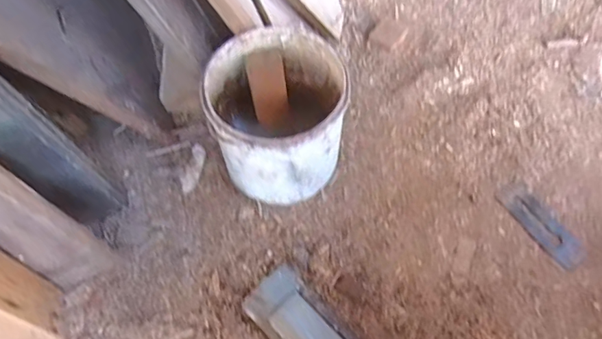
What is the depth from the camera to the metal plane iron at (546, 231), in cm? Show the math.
Opposite edges: (506, 185), (579, 264)
Real size parallel to the image plane ≈ 15.4 cm
Apparent size = √((579 − 506)² + (264 − 185)²) = 108 px
Focal length ≈ 470 px
Distance = focal length × real size ÷ apparent size = 470 × 15.4 ÷ 108 = 67.0 cm
